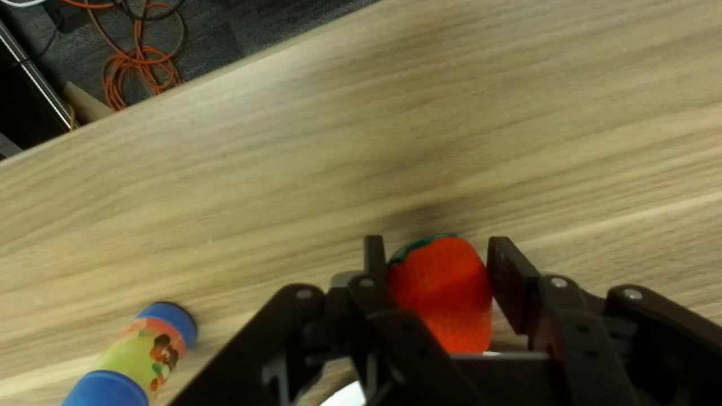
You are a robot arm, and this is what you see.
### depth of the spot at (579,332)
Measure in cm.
roughly 9.5 cm

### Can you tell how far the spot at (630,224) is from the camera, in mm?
roughly 196 mm

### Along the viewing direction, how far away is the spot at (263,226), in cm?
roughly 20.9 cm

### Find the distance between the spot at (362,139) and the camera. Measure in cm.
roughly 18.8 cm

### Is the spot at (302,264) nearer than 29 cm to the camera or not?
yep

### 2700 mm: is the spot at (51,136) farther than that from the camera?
nope

